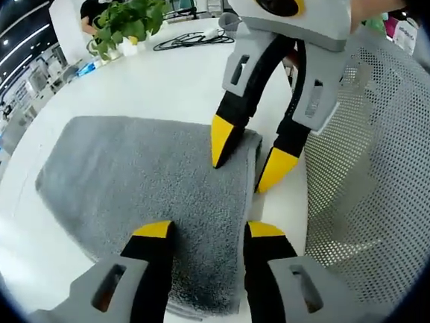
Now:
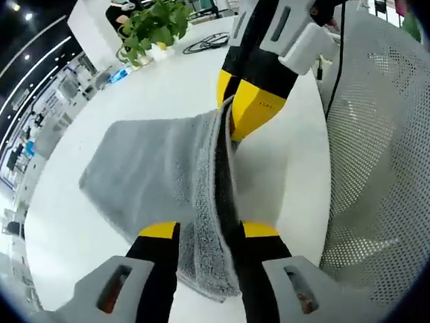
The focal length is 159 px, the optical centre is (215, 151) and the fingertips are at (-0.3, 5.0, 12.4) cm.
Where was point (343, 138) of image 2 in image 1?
[317, 145]
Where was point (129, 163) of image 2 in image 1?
[88, 164]
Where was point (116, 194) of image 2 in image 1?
[74, 199]
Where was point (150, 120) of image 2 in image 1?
[112, 116]
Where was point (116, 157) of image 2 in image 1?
[74, 157]
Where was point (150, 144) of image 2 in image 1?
[110, 143]
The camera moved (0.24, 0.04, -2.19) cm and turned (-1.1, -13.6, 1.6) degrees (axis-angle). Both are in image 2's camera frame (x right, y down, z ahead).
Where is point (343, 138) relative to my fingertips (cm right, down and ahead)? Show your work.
Same point in image 1: (317, 145)
Lens distortion: too large to triangulate
Depth ≈ 14.1 cm
Right of the camera ≈ 15.2 cm
Down from the camera ≈ -1.6 cm
From the fingertips = (right, down, depth) - fingertips = (15.2, -1.6, 14.1) - (-0.3, 5.0, 12.4) = (15.5, -6.6, 1.7) cm
Between the fingers? no
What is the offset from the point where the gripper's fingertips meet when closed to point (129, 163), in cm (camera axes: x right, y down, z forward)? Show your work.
Same point in image 1: (88, 164)
Lens distortion: too large to triangulate
Depth ≈ 22.3 cm
Right of the camera ≈ -13.5 cm
Down from the camera ≈ 1.9 cm
From the fingertips = (right, down, depth) - fingertips = (-13.5, 1.9, 22.3) - (-0.3, 5.0, 12.4) = (-13.2, -3.1, 9.9) cm
Between the fingers? no
